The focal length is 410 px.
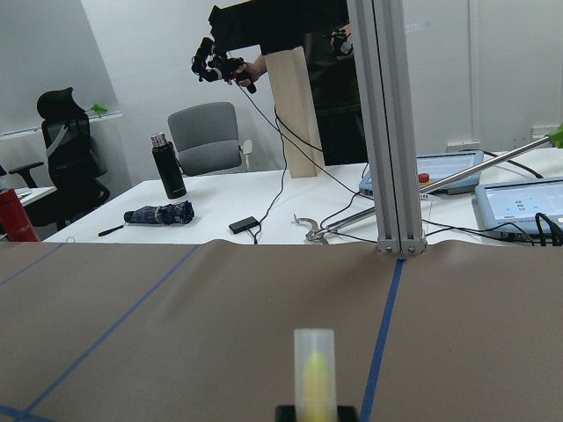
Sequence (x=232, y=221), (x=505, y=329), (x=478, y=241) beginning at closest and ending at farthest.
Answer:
(x=505, y=329) → (x=478, y=241) → (x=232, y=221)

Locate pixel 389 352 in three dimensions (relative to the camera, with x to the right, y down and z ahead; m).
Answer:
(0.121, 0.160, 0.455)

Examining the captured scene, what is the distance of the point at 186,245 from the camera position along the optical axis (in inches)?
32.30

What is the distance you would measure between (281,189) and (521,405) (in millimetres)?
983

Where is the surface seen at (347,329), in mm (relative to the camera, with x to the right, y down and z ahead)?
(82, 149, 503)

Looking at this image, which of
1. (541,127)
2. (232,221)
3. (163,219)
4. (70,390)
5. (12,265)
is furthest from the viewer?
(541,127)

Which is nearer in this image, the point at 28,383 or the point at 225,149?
the point at 28,383

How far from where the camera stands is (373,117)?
1.785 ft

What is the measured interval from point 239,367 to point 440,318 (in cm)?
24.6

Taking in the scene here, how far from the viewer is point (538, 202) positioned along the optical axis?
826mm

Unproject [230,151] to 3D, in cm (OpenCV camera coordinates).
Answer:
(-33.1, -37.7, 264.4)

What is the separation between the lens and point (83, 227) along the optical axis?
4.520ft

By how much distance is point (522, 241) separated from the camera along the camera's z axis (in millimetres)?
744

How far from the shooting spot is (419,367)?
42.6cm

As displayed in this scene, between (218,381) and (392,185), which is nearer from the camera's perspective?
(218,381)

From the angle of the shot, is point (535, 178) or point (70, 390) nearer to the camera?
point (70, 390)

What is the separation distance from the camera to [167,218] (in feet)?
4.000

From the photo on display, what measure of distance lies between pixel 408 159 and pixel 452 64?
1971 mm

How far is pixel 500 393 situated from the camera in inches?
14.92

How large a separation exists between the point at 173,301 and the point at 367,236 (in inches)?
17.73

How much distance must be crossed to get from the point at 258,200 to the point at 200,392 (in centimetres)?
81.7

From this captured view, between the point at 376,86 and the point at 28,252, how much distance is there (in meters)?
0.905

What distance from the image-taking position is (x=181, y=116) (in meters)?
2.680
